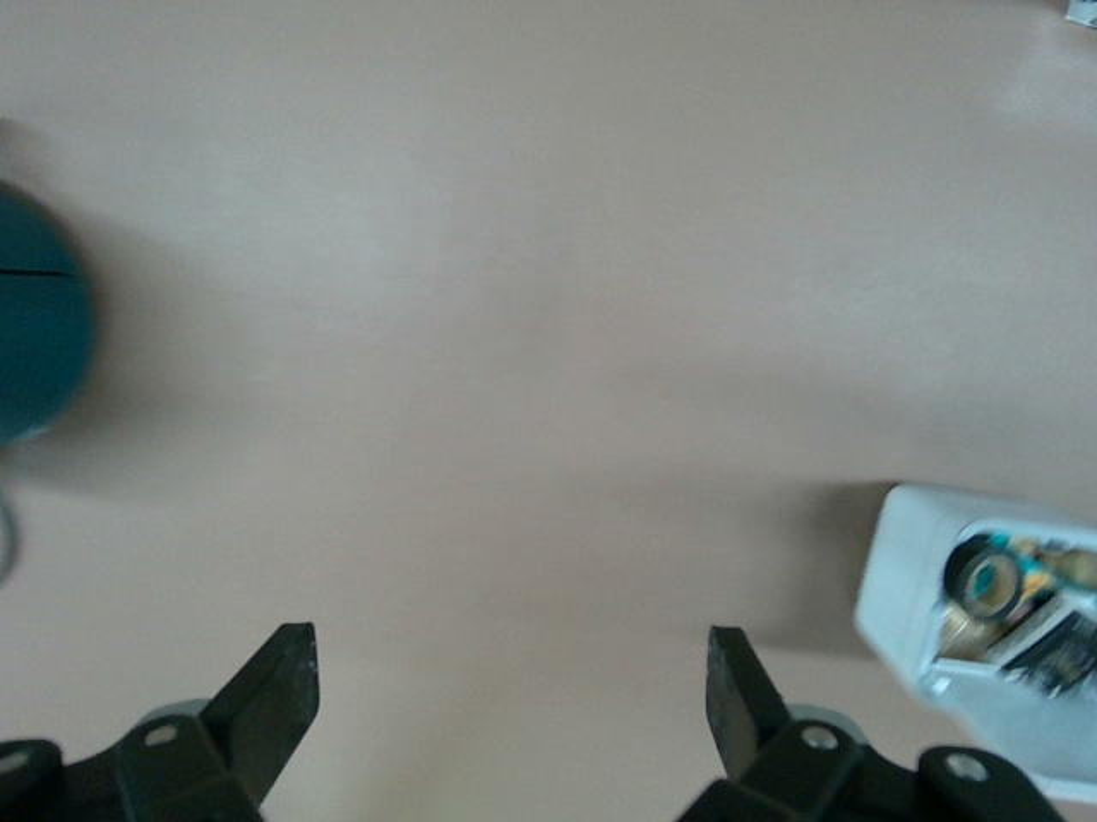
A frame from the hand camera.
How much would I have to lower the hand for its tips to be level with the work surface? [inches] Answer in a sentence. The tips are 16.3 inches up.
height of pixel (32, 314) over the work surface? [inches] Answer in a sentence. Its height is 2.9 inches.
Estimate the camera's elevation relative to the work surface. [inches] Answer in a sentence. It's 22.2 inches up.
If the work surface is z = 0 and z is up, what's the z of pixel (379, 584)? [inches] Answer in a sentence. It's 0.0 inches up.
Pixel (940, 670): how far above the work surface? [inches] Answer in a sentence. It's 4.5 inches up.
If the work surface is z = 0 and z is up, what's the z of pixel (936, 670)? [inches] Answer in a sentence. It's 4.5 inches up.
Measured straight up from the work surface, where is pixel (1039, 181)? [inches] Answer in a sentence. Its height is 0.0 inches.
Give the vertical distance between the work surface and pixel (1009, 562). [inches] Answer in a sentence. Its height is 5.1 inches.
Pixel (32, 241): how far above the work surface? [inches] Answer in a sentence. It's 1.9 inches up.
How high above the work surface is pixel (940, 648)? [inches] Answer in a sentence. It's 4.2 inches up.
